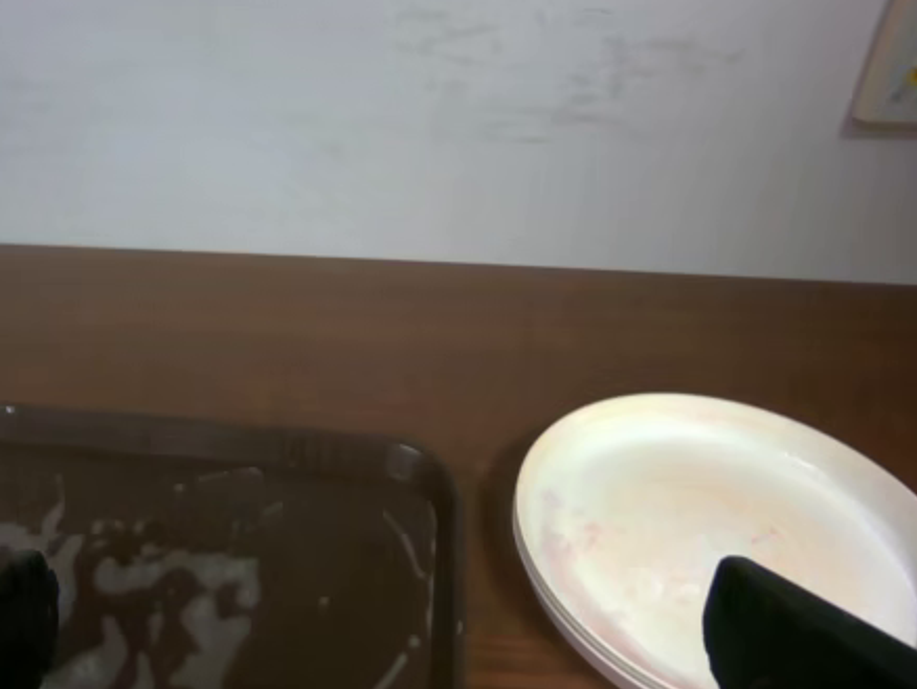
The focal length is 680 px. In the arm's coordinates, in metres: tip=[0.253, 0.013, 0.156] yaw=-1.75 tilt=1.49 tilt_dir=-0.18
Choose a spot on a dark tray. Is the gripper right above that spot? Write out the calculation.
Dark tray: pixel (438, 530)
Spot straight below the gripper: below the image
Offset right in the image ≈ 0.031 m
Offset up in the image ≈ 0.178 m
Image right, in the arm's axes = (cos(yaw), sin(yaw)) = (cos(-1.75), sin(-1.75)) = (-0.178, -0.984)
Image up, in the arm's axes = (-sin(yaw), cos(yaw)) = (0.984, -0.178)
Move = offset right × image right + offset up × image up = 0.031 × (-0.178, -0.984) + 0.178 × (0.984, -0.178) = (0.170, -0.062) m
New position = tip + move = (0.253, 0.013) + (0.170, -0.062) = (0.423, -0.049) m
Distance to move = √(0.170² + (-0.062)²) = 0.181 m
Lined up (within 0.02 m)? 0.181 ≥ 0.02, so no
